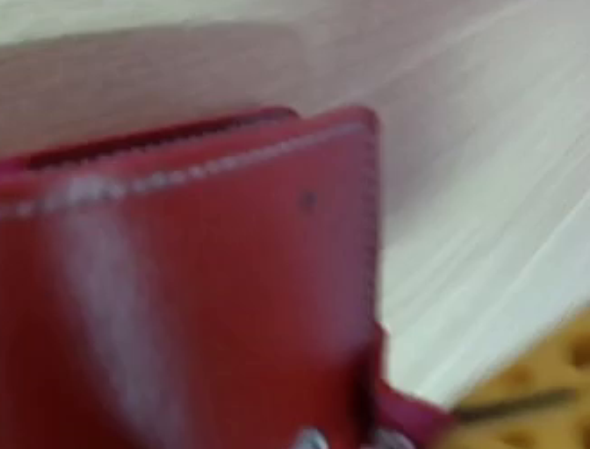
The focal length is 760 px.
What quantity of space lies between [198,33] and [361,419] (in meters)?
0.07

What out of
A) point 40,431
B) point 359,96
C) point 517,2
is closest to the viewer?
point 40,431

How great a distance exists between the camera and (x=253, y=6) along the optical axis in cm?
12.8

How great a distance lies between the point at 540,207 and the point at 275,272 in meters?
0.19

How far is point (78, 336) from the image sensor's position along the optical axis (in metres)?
0.09

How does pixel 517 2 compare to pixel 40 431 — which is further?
pixel 517 2

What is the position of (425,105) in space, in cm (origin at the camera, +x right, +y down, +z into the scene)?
(3.3, -2.9, 18.5)

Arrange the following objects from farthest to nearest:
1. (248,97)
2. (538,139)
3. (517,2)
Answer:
1. (538,139)
2. (517,2)
3. (248,97)

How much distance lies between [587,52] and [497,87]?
4.76 inches

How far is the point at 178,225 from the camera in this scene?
0.09 meters

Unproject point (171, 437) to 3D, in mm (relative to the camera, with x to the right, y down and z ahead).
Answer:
(-16, 28, 97)

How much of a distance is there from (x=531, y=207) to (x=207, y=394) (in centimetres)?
18.8

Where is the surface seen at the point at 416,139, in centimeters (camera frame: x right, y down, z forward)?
(3.0, -2.0, 18.1)

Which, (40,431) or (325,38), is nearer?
(40,431)

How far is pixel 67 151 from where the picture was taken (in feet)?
0.32

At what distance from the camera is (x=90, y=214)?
8.3 centimetres

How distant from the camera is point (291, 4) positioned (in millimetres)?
137

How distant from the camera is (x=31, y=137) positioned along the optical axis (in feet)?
0.31

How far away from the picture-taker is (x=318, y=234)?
0.378 feet

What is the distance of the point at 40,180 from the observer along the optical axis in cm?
7.9

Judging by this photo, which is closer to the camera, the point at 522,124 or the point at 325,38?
the point at 325,38

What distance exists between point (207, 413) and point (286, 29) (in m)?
0.07
